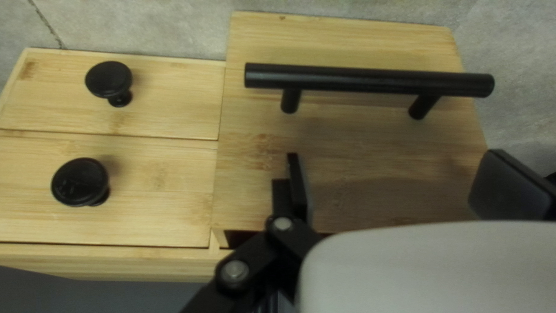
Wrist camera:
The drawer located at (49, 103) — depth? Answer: The drawer located at (49, 103) lies at roughly 8.8 in from the camera.
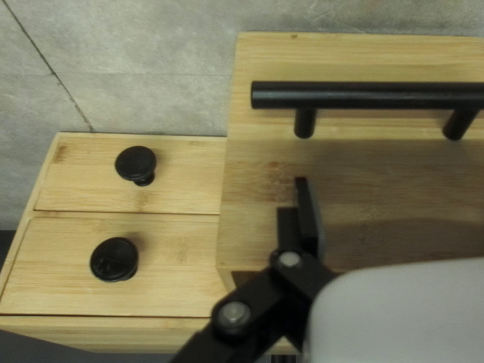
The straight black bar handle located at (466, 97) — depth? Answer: The straight black bar handle located at (466, 97) lies at roughly 6.0 in from the camera.
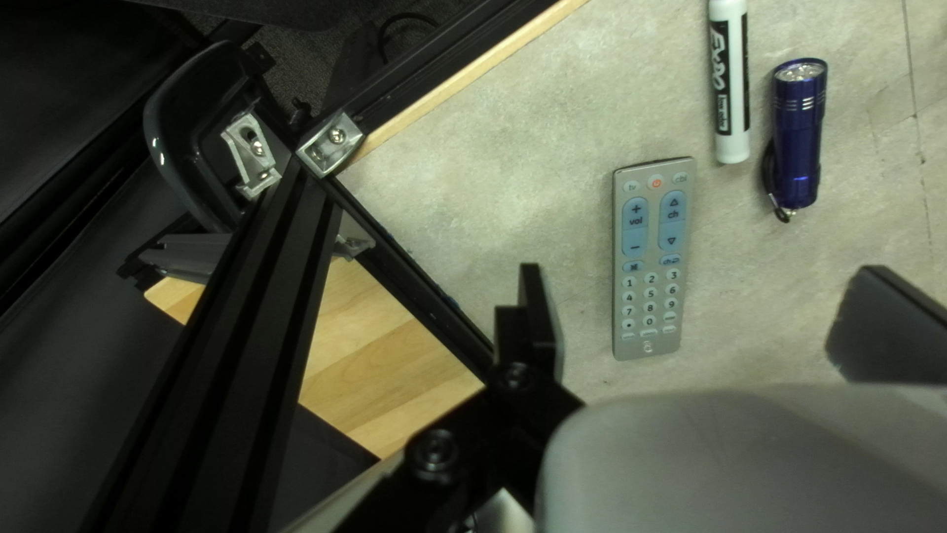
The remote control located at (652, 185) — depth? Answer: The remote control located at (652, 185) lies at roughly 12.1 in from the camera.
